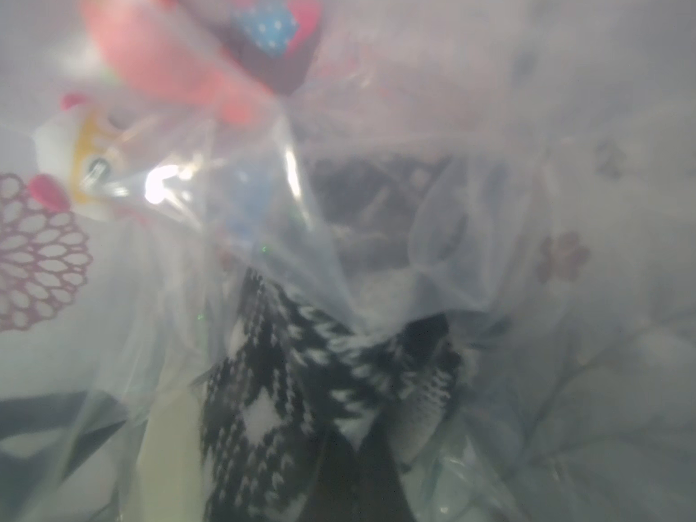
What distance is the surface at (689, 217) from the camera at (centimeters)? 7.8 cm
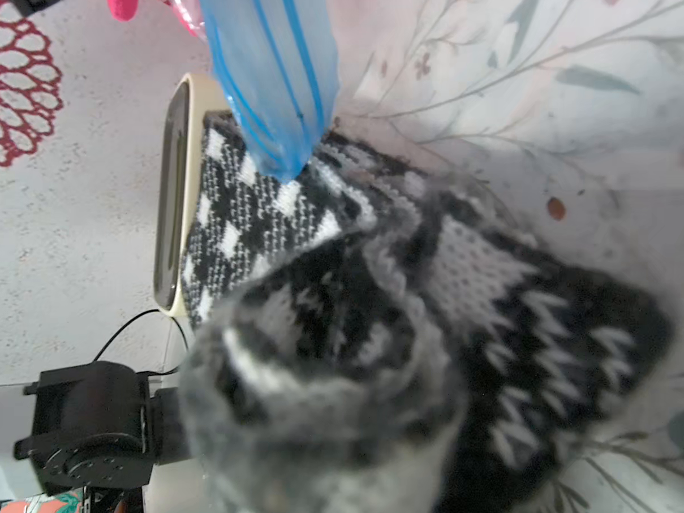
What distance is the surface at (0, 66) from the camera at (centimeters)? 43.7 cm
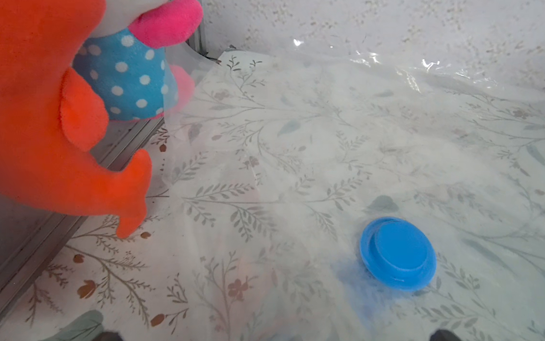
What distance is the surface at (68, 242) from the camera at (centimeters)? 23.8 cm
